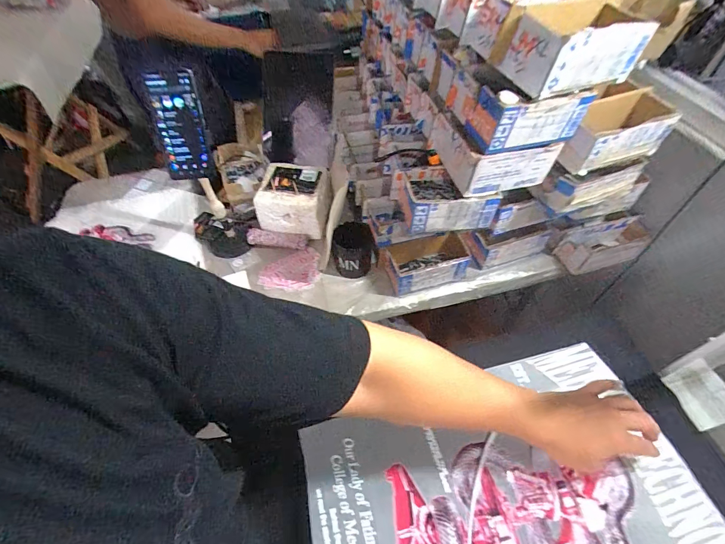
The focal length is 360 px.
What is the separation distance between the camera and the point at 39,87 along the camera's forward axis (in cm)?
156.9

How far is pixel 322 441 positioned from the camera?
0.465m

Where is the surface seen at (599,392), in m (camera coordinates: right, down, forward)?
(0.294, 0.150, 0.446)

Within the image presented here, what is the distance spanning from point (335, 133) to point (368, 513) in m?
0.850

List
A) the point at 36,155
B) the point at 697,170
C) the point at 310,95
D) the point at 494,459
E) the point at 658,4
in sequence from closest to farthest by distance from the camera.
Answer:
the point at 494,459
the point at 658,4
the point at 697,170
the point at 310,95
the point at 36,155

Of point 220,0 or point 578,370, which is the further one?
point 220,0

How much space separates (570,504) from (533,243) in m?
0.510

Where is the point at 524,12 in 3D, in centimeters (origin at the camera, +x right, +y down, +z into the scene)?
(20.3, -32.3, 44.8)

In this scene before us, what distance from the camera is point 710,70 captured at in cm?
72.9

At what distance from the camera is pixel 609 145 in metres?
0.570

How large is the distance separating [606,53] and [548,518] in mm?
561

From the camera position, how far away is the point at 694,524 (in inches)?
16.06

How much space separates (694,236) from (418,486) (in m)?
0.726

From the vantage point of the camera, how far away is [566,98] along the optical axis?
487 millimetres

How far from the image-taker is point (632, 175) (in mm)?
630

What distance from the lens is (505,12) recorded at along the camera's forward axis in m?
0.468

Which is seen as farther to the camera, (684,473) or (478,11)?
(478,11)

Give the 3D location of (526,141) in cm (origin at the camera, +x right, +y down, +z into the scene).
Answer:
(24.2, -19.3, 52.8)

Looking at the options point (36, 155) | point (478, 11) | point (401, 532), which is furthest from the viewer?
point (36, 155)

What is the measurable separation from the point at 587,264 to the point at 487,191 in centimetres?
33.0

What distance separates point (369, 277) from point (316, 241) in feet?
0.571

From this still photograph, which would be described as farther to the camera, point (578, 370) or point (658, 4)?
point (658, 4)

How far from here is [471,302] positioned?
80.9 cm
